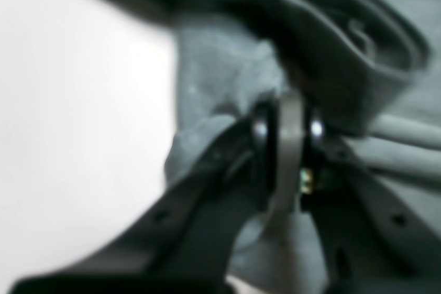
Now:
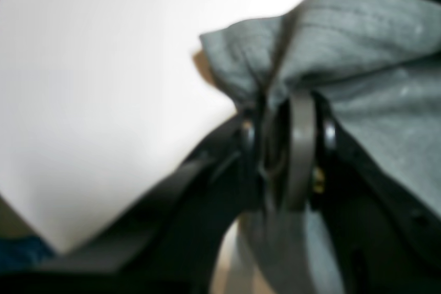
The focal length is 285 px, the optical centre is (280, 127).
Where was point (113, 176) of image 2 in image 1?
out of view
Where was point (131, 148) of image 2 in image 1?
out of view
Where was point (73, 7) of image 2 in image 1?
out of view
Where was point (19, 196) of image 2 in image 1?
out of view
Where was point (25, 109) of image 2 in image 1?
out of view
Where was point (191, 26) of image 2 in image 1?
out of view
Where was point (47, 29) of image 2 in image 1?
out of view
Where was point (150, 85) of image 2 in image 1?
out of view
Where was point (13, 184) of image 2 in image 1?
out of view
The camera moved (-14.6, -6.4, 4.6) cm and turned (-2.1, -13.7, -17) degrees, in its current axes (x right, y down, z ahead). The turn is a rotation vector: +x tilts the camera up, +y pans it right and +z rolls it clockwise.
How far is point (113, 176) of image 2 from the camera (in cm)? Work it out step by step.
Same point in image 1: out of view, so can't triangulate
Estimated depth ≈ 12.6 cm
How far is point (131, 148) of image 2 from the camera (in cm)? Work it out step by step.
Same point in image 1: out of view, so can't triangulate
Estimated depth ≈ 12.3 cm
